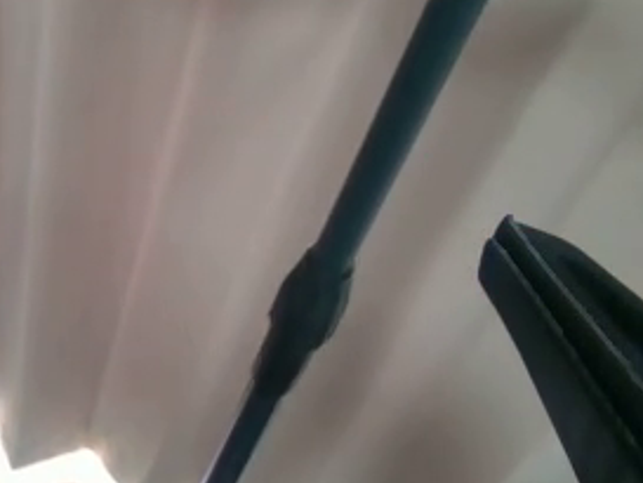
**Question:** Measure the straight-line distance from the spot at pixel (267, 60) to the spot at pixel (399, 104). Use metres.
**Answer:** Around 0.124 metres, point to point.

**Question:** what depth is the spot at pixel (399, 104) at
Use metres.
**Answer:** The spot at pixel (399, 104) sits about 0.508 metres away.

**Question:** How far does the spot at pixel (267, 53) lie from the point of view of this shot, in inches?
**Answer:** 22.7 inches from the camera.

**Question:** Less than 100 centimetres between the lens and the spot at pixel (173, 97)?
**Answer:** Yes.

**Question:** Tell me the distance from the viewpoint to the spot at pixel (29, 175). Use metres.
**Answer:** It's about 0.659 metres away.

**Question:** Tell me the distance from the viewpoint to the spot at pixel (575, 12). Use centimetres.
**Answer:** That's 56.4 centimetres.

